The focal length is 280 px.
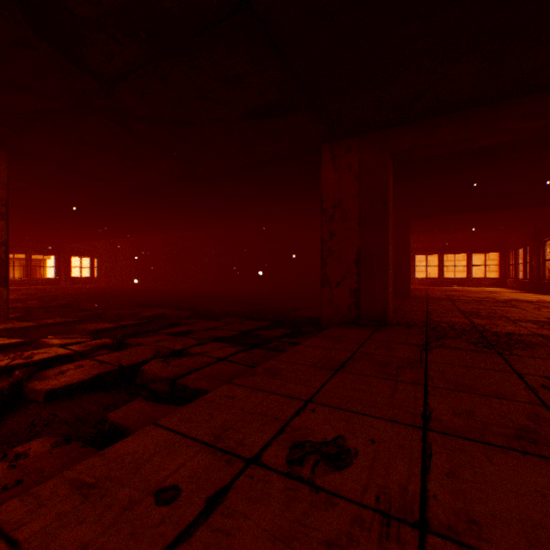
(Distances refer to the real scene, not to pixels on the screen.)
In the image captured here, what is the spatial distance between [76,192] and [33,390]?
6360mm

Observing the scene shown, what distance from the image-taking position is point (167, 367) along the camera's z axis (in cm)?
226

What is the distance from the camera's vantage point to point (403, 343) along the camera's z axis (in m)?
2.77

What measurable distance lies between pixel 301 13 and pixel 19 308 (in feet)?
25.1

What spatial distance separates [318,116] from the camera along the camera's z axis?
136 inches

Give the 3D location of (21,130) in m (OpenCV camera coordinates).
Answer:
(-3.50, -2.00, 3.79)

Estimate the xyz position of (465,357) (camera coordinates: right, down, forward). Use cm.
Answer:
(159, 69, 230)

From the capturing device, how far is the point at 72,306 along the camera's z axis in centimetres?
707

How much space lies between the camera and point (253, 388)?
1.66 metres

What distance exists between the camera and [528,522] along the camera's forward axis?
0.76m

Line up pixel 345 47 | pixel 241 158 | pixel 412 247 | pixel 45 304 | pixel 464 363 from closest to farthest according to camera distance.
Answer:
pixel 464 363, pixel 345 47, pixel 241 158, pixel 45 304, pixel 412 247

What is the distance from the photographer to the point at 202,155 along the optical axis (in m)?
4.46

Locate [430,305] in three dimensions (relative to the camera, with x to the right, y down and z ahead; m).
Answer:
(3.51, 0.69, 6.19)

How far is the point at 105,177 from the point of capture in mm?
5688

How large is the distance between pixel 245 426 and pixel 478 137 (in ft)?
13.2

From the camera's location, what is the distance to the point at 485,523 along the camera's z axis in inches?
29.9

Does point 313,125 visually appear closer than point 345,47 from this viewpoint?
No

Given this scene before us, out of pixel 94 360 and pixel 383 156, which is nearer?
pixel 94 360

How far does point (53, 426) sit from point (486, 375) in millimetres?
2716

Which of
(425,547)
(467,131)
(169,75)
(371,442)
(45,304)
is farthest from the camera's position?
(45,304)

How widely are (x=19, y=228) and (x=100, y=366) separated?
1338 cm

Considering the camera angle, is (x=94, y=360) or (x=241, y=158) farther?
(x=241, y=158)

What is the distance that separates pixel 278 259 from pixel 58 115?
745cm
